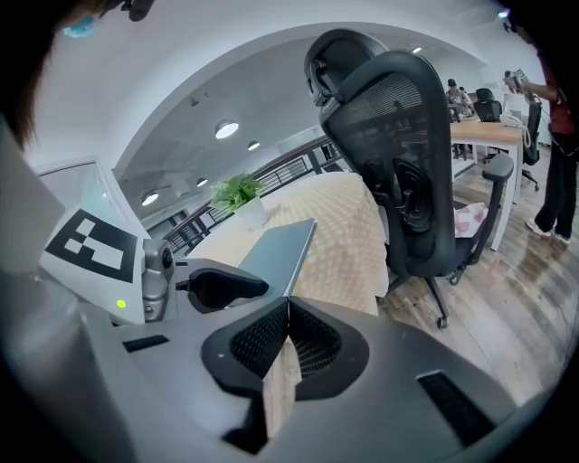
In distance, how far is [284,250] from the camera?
0.25 meters

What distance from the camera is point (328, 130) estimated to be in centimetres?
48.3

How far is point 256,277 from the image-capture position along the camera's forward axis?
0.17 m

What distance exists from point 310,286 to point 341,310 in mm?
136

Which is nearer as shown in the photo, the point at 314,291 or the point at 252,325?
the point at 252,325

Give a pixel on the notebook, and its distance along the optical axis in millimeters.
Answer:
(276, 250), 263 millimeters

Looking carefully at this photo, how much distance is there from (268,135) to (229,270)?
5.69 meters

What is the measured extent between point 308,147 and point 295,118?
193.73 inches

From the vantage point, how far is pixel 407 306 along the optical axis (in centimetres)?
57.5

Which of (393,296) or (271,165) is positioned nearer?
(393,296)

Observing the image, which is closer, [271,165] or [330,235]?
[330,235]

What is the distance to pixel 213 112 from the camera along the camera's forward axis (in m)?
2.57

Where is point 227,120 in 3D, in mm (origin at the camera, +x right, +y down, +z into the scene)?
(-1166, -2084, 2059)

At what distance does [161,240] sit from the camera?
0.285 ft

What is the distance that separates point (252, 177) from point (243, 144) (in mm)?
4403

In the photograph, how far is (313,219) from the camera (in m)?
0.30

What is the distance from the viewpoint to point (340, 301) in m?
0.25

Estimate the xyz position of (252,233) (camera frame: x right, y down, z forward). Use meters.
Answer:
(-0.121, 0.013, 0.451)
